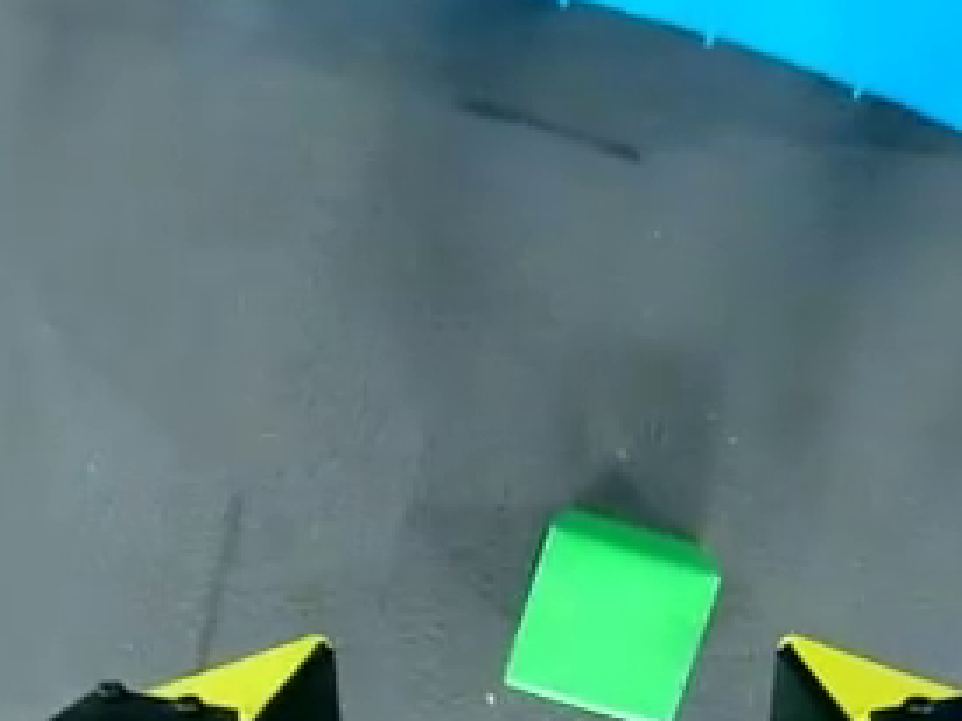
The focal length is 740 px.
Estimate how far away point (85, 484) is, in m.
0.154
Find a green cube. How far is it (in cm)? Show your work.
Location: (620, 600)
Endpoints: (531, 594), (699, 644)
Size in pixels = √((699 - 531)² + (644 - 594)²) = 175 px
Real size ≈ 2.8 cm
Distance = focal length × real size / size in pixels = 740 × 2.8 / 175 = 11.8 cm
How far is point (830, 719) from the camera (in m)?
0.089
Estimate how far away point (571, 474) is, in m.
0.145
